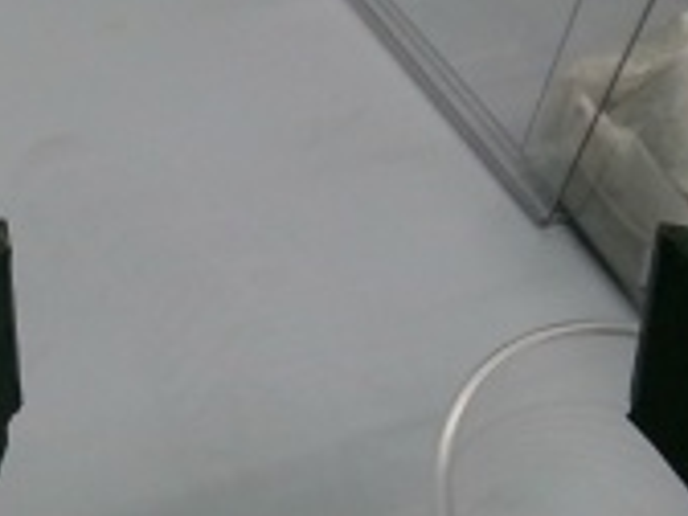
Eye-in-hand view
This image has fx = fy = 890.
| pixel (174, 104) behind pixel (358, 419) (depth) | 0.07 m |
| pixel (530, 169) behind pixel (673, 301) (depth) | 0.20 m |
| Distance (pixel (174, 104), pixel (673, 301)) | 0.25 m |
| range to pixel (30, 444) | 0.23 m |
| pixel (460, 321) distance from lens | 0.27 m |
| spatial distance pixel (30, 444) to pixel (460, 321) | 0.13 m |
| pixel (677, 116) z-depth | 0.26 m |
